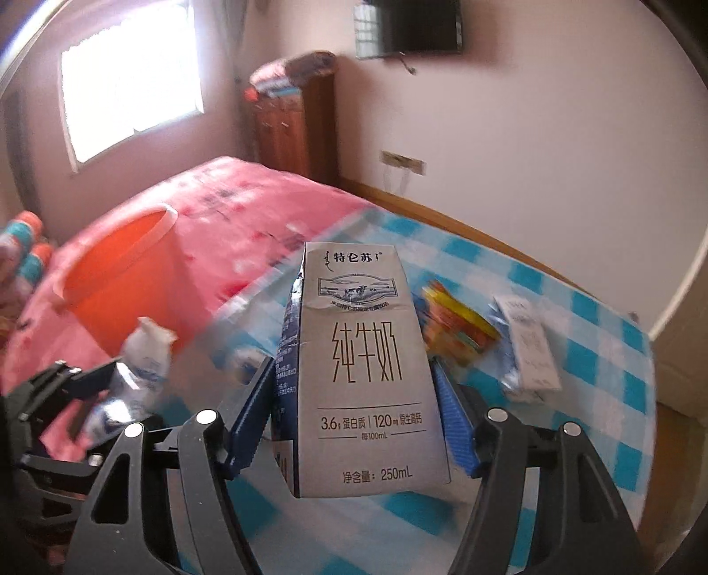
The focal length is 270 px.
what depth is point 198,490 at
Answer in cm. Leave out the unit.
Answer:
4
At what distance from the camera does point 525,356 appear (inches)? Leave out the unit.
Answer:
9
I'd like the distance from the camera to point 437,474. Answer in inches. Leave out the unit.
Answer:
3
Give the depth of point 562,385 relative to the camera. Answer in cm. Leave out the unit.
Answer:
23
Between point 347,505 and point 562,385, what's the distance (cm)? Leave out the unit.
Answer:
25
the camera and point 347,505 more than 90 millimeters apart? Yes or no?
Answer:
yes
